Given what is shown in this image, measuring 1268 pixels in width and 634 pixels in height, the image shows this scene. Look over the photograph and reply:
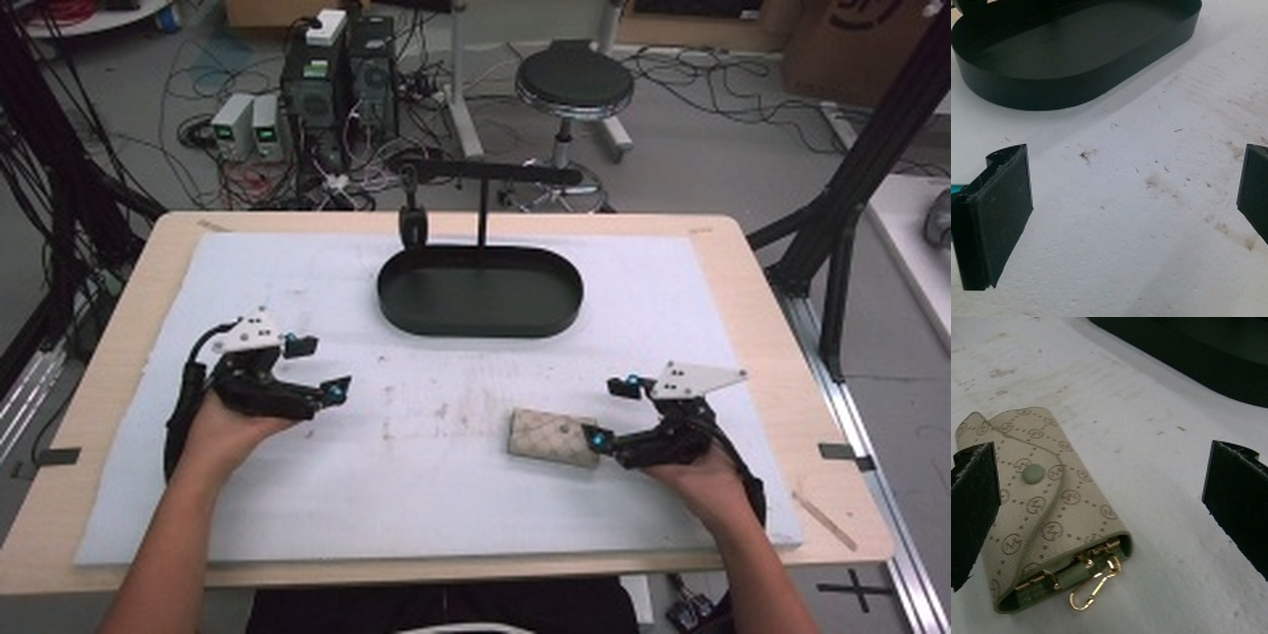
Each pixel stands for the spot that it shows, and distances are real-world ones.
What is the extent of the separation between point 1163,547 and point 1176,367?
6.37 inches

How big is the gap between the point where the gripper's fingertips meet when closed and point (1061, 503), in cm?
1.9

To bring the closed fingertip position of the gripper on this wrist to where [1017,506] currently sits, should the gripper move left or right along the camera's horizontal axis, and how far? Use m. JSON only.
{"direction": "left", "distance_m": 0.034}

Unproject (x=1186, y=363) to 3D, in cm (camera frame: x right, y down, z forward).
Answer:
(6.0, -8.7, 23.1)

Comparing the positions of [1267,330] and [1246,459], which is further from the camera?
[1267,330]

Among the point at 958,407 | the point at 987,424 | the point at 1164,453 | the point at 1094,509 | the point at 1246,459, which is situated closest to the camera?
the point at 1246,459

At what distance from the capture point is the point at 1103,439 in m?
0.185

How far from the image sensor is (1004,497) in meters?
0.118

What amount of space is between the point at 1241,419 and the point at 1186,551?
0.362ft

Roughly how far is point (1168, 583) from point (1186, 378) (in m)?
0.167

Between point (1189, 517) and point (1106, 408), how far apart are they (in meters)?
0.098

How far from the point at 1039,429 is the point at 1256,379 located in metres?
0.149

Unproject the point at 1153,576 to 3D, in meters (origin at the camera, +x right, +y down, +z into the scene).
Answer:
(0.019, 0.045, 0.129)

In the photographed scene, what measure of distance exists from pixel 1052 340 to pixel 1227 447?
235 millimetres

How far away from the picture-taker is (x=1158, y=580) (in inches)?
5.05

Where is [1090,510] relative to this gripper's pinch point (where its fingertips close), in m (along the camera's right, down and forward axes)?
(-0.005, 0.008, 0.008)

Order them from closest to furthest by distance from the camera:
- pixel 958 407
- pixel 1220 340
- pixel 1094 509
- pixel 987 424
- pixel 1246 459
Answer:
1. pixel 1246 459
2. pixel 1094 509
3. pixel 987 424
4. pixel 958 407
5. pixel 1220 340

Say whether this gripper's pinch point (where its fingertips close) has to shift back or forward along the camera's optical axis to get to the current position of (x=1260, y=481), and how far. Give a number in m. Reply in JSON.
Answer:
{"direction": "back", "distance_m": 0.028}

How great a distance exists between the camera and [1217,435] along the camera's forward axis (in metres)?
0.191

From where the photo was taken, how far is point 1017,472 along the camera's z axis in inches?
4.90

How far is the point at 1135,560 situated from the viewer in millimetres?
134

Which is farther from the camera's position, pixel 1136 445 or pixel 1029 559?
pixel 1136 445

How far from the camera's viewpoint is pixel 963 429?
14.8 centimetres

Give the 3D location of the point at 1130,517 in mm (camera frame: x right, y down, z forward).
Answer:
(10, 21, 149)

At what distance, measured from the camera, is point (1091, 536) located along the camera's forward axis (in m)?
0.113

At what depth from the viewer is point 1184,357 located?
231 mm

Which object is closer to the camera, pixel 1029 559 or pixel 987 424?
pixel 1029 559
